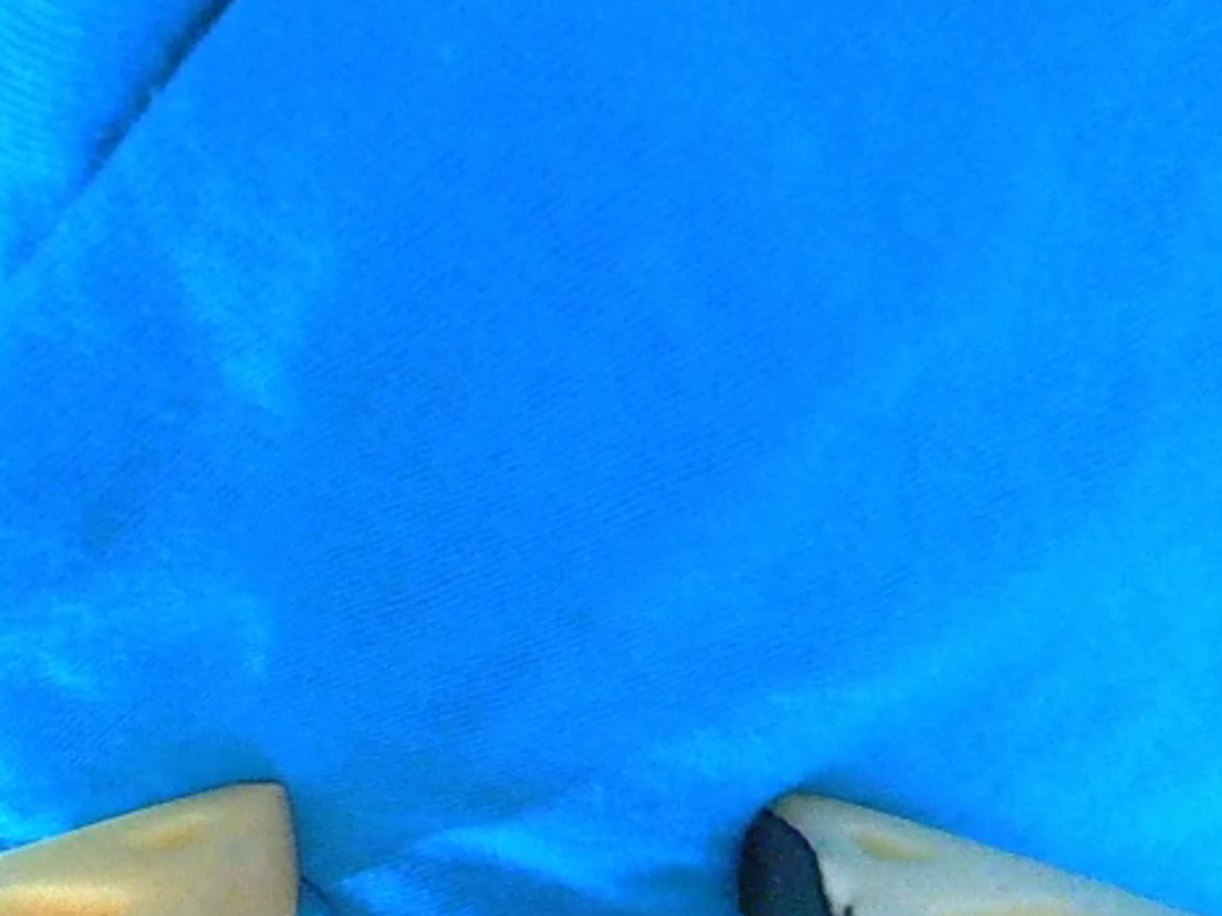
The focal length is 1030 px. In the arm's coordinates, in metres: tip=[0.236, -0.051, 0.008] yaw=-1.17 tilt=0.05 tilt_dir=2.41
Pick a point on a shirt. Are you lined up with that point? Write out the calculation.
Shirt: pixel (673, 307)
Going straight down, the gripper lands at: (515, 846)
Gap right in the image ~ 0.012 m
Gap up in the image ~ 0.050 m
Image right, in the arm's axes = (cos(yaw), sin(yaw)) = (cos(-1.17), sin(-1.17)) = (0.390, -0.921)
Image up, in the arm's axes = (-sin(yaw), cos(yaw)) = (0.921, 0.390)
Move = gap right * image right + gap up * image up = 0.012 * (0.390, -0.921) + 0.050 * (0.921, 0.390) = (0.051, 0.008) m
Goal = tip + move = (0.236, -0.051) + (0.051, 0.008) = (0.287, -0.043) m
Distance to move = sqrt(0.051**2 + 0.008**2) = 0.052 m
Lined up (within 0.02 m)? 0.052 >= 0.02, so no
